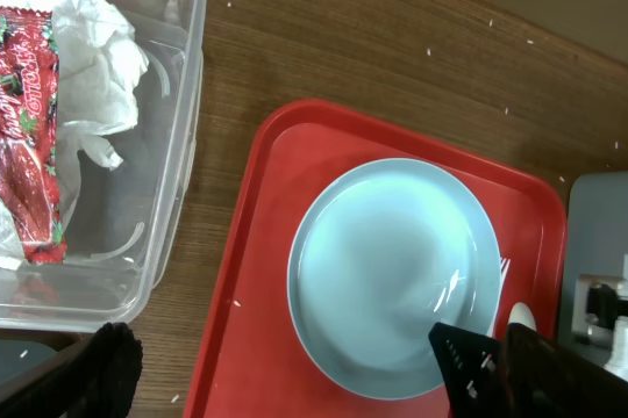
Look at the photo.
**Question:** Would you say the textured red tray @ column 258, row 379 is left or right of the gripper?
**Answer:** left

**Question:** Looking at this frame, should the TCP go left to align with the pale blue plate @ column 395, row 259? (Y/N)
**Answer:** N

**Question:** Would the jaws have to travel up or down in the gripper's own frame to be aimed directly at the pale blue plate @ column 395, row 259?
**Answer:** down

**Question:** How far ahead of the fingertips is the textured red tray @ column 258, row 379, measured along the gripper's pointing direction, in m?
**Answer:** 0.122m

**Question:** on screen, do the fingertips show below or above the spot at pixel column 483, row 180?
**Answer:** below

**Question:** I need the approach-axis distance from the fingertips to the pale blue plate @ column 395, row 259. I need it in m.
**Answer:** 0.189m

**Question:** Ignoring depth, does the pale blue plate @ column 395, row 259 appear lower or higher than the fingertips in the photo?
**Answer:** higher

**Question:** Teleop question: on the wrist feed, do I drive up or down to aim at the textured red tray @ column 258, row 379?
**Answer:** down

